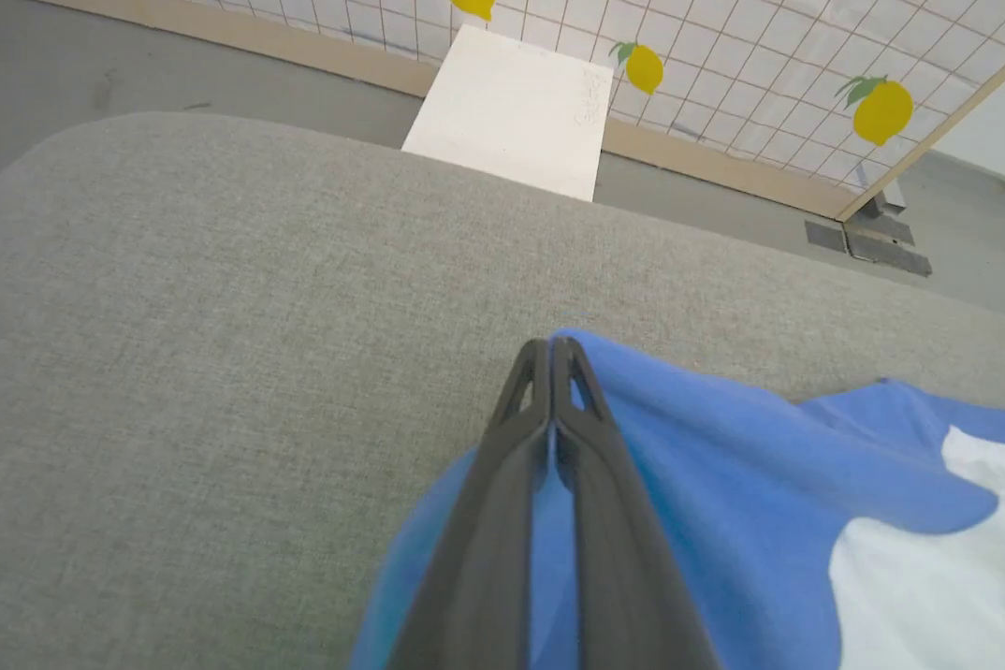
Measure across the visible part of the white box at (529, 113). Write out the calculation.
True size ≈ 22.2 cm
Edges: (431, 86), (602, 133)
Size in pixels = √((602 - 431)² + (133 - 86)²) = 177 px
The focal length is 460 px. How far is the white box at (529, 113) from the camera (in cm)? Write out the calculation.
Depth = focal length × true size / size in pixels = 460 × 22.2 / 177 = 57.7 cm
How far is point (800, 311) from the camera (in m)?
0.23
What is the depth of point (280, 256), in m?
0.19
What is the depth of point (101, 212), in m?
0.19
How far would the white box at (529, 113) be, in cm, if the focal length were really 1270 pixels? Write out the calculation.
Depth = focal length × true size / size in pixels = 1270 × 22.2 / 177 = 159.3 cm
